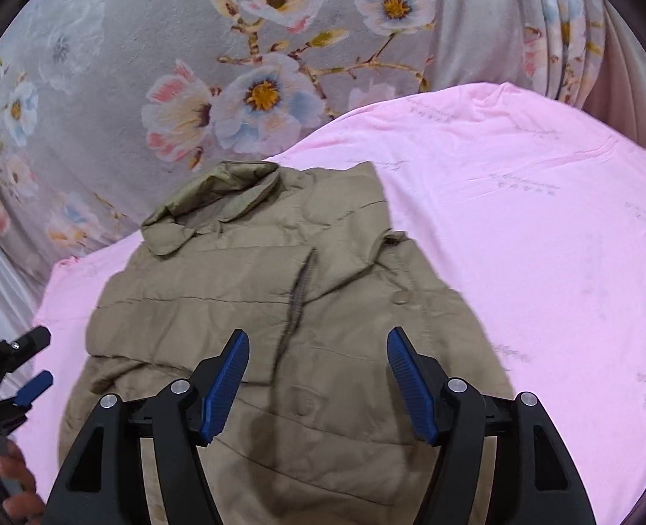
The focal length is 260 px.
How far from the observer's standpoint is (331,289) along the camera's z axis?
207 millimetres

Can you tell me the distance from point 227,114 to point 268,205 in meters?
0.250

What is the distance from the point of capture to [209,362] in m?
0.089

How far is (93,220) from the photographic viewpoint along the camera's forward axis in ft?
1.642

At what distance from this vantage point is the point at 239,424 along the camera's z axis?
0.140 meters

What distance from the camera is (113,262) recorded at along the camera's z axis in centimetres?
48.3

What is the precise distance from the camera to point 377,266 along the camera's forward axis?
214mm

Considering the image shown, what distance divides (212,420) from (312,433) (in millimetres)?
81

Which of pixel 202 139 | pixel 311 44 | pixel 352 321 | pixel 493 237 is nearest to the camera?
pixel 352 321

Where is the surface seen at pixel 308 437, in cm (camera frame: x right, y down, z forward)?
(-0.8, 9.7, 12.4)

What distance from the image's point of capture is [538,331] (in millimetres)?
138

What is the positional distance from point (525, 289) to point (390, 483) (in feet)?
0.556

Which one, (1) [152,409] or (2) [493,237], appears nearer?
(1) [152,409]

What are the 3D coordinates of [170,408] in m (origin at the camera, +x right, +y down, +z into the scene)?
(-0.045, 0.043, 0.060)

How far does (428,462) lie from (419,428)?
0.179ft

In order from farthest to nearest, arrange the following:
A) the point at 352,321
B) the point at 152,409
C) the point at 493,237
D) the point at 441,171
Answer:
the point at 441,171 > the point at 493,237 > the point at 352,321 > the point at 152,409

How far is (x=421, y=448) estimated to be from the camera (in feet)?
0.330

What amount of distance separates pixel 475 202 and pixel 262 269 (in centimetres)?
23.4

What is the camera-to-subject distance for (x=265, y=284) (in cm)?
23.0

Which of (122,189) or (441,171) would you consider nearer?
(441,171)

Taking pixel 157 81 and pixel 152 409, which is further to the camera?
pixel 157 81

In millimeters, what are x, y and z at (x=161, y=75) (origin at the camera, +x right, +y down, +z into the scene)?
(-288, -339, 318)

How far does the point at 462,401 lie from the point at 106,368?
336mm
